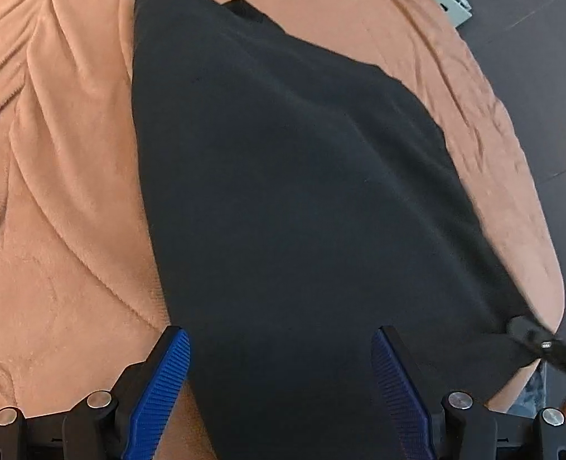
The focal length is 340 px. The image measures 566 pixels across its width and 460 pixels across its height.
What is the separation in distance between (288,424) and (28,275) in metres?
0.153

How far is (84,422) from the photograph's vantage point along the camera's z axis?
5.9 cm

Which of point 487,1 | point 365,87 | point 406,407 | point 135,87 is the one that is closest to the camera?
point 406,407

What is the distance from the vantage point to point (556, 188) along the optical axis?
111.4 cm

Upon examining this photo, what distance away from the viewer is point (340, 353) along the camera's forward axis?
0.187 metres

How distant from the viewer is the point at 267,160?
7.91 inches

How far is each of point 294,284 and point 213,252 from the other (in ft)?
0.154

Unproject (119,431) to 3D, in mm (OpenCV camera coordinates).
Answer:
(-37, 45, 61)

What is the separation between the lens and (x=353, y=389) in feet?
0.608

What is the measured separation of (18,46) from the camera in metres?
0.155

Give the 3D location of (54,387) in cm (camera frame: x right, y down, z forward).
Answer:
(-10.8, 7.4, 12.3)

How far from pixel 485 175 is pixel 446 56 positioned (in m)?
0.268

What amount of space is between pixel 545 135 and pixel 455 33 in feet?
2.782

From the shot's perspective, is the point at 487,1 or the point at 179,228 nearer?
the point at 179,228

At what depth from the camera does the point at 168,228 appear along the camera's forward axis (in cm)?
16.9

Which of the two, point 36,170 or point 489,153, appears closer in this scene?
point 36,170

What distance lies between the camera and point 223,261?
17.1cm

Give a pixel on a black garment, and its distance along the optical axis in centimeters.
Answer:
[304,189], 20.6 centimeters
